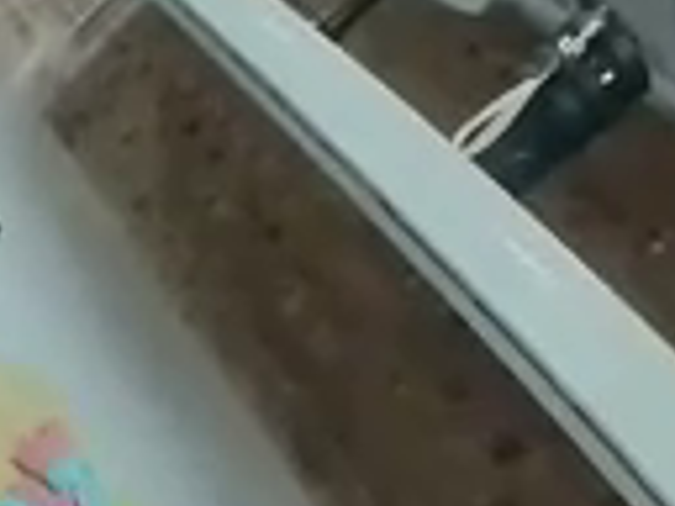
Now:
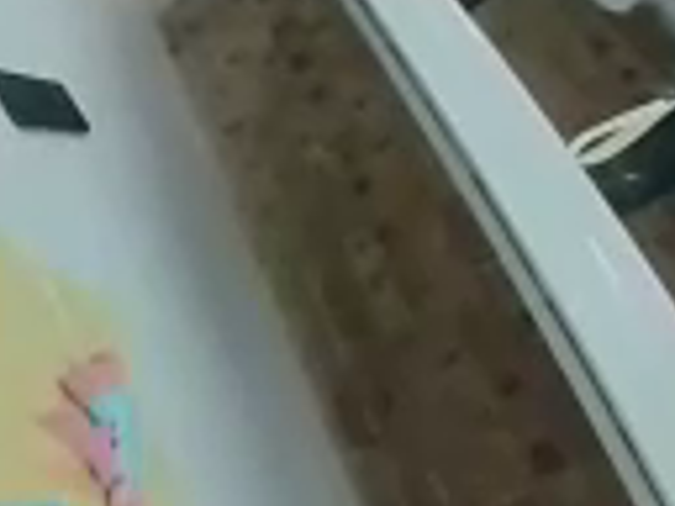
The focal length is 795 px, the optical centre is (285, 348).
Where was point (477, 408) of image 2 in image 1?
[432, 418]
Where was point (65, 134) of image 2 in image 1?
out of view
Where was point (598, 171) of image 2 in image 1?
[485, 159]
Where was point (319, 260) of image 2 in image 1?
[249, 313]
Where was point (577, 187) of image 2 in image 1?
[474, 182]
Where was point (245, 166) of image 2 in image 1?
[159, 238]
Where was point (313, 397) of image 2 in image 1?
[272, 445]
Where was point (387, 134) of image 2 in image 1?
[288, 178]
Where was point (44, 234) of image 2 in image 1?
out of view
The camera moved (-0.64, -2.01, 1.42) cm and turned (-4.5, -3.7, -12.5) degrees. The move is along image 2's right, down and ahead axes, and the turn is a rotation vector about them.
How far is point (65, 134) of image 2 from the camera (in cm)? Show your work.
Match in image 1: out of view, so can't triangulate
Depth ~ 88.7 cm
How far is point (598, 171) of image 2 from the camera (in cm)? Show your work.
Match in image 1: (485, 159)
Lens distortion: too large to triangulate
Depth ~ 53.4 cm
